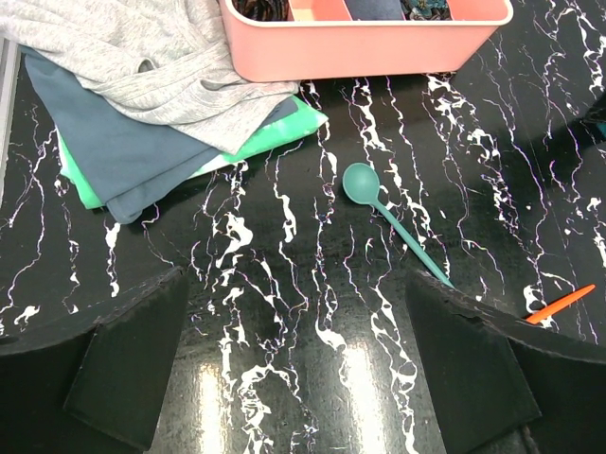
**Question:** What distance is the bright green cloth at 301,123 from the camera at (cm)?
**Answer:** The depth is 39.5 cm.

**Question:** Find the depth of the teal spoon at 361,180. Report lengths in cm.
**Answer:** Its depth is about 39.2 cm.

**Question:** aligned with the bright green cloth at 301,123 within 5 cm? True or false?
**Answer:** False.

**Question:** Distance from the jaw tips to the light grey cloth at 154,56 along the approach axis (cm)?
**Answer:** Roughly 29.9 cm.

**Question:** How far across, left or right, is the blue-grey cloth at 133,161 from the jaws (cm)?
**Answer:** About 16.2 cm to the left, I think.

